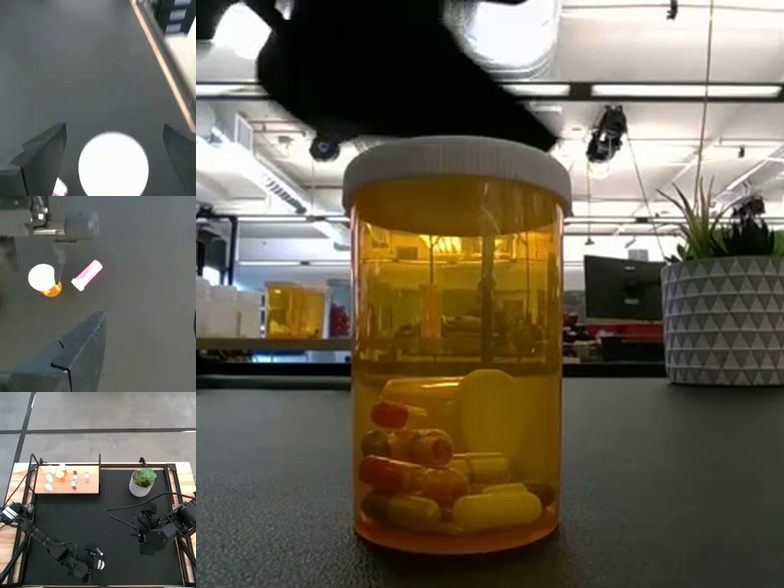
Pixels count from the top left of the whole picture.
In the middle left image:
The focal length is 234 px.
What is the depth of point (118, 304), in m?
0.451
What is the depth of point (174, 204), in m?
0.530
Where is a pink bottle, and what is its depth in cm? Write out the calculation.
Pixel: (86, 275)
Endpoints: (75, 287), (100, 262)
Span in pixels = √((100 − 75)² + (287 − 262)²) = 35 px
Real span ≈ 6.8 cm
Distance = focal length × real span / span in pixels = 234 × 6.8 / 35 = 45.5 cm
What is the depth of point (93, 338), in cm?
8.1
